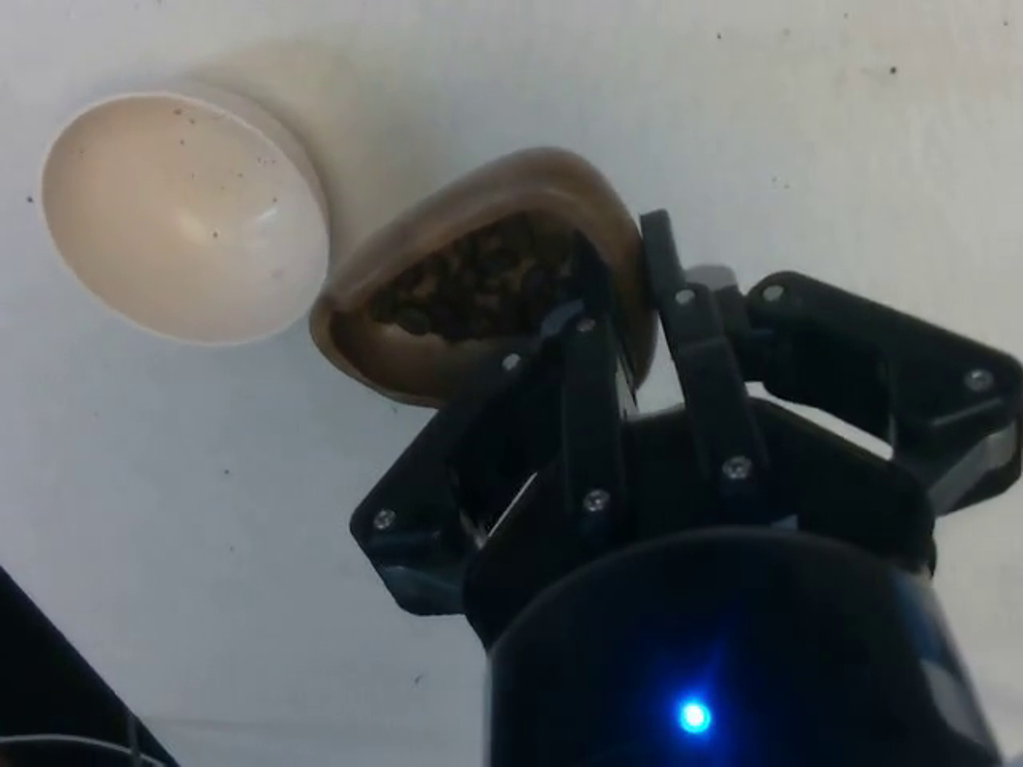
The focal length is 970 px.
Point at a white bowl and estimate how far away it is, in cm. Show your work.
Location: (183, 198)
Opposite edges: (53, 237), (323, 196)
Apparent size = sqrt((323 - 53)^2 + (237 - 196)^2) = 273 px
Real size ≈ 11.7 cm
Depth = focal length * real size / apparent size = 970 * 11.7 / 273 = 41.6 cm
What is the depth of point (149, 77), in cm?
42.2
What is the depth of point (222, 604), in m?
0.65
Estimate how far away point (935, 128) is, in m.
0.42
